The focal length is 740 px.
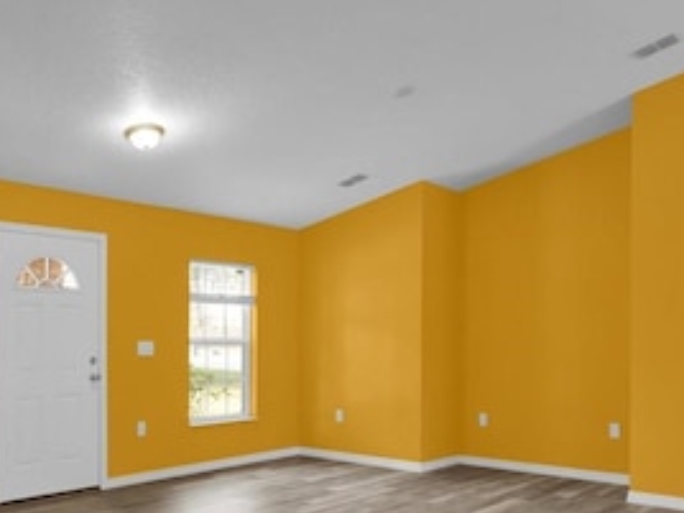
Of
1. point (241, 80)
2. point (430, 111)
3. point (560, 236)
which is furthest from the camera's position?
point (560, 236)

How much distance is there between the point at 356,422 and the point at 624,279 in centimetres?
272

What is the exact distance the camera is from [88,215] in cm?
585

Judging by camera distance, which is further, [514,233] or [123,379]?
[514,233]

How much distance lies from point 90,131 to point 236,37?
4.54 feet

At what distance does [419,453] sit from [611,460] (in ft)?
5.20

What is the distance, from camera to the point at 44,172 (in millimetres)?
5279

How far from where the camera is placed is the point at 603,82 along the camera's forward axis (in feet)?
18.4

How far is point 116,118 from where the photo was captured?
15.3ft

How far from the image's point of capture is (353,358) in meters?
7.34

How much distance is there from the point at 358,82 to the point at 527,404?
3.64 m

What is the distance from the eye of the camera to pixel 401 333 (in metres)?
6.96

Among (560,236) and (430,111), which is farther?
(560,236)

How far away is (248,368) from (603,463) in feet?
10.9

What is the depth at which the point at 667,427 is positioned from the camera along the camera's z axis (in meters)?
5.55

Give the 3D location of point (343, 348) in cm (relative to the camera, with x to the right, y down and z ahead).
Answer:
(-1, 95, 746)

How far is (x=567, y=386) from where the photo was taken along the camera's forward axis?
6736 mm

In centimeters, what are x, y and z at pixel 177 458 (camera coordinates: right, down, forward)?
(-149, 182, 638)

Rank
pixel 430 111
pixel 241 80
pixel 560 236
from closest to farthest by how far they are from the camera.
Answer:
pixel 241 80, pixel 430 111, pixel 560 236

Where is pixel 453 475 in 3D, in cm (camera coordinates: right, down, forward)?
(96, 197, 658)

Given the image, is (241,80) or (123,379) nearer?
(241,80)

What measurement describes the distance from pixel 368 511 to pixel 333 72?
2.95 meters

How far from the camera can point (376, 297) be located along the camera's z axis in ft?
23.7
